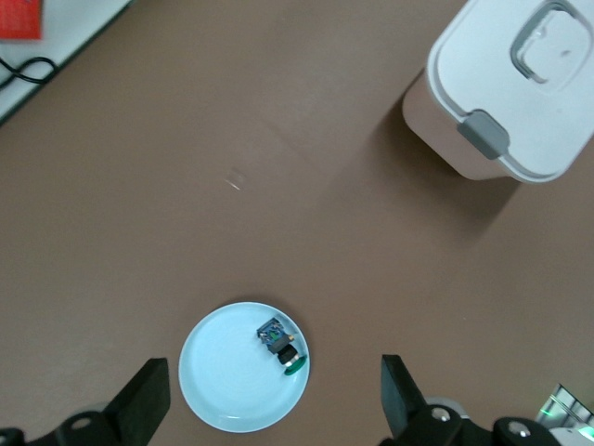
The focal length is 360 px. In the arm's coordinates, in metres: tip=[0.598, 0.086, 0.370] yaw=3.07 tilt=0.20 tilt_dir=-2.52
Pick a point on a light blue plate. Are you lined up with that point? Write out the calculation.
Light blue plate: at (236, 386)
Where the gripper would land: (255, 279)
Error right in the image: about -0.031 m
Error up in the image: about -0.153 m
Image right, in the arm's axes = (cos(yaw), sin(yaw)) = (cos(3.07), sin(3.07)) = (-0.997, 0.072)
Image up, in the arm's axes = (-sin(yaw), cos(yaw)) = (-0.072, -0.997)
Move = error right * image right + error up * image up = -0.031 * (-0.997, 0.072) + (-0.153) * (-0.072, -0.997) = (0.042, 0.150) m
Goal = tip + move = (0.598, 0.086) + (0.042, 0.150) = (0.640, 0.236) m
Distance to move = sqrt(0.042^2 + 0.150^2) = 0.156 m
Lined up (within 0.02 m)? 0.156 >= 0.02, so no
